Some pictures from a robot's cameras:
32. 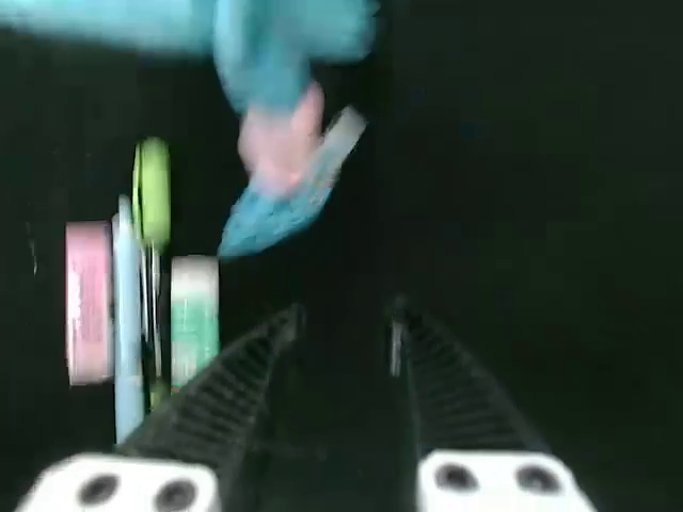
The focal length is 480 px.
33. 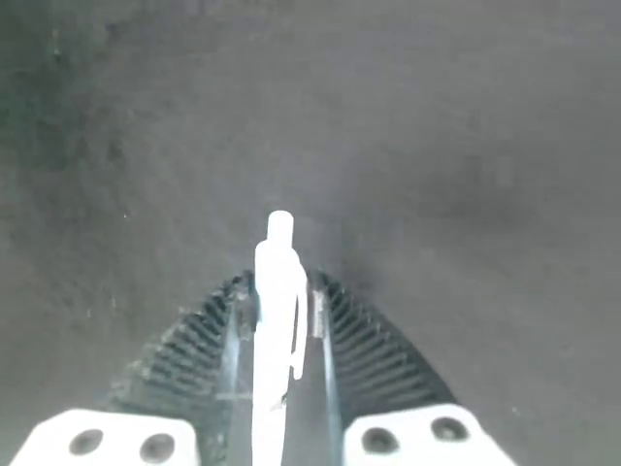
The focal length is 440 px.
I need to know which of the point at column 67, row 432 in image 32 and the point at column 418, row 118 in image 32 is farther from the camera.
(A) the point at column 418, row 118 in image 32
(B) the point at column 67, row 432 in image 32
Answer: (A)
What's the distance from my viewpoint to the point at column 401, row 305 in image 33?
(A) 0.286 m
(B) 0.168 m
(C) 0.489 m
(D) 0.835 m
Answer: (B)
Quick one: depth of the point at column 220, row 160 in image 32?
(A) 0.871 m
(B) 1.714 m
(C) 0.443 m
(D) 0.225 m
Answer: (D)
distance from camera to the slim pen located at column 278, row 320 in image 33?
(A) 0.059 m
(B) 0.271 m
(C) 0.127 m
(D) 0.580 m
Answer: (C)
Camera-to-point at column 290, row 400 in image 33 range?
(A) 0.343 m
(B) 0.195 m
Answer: (B)
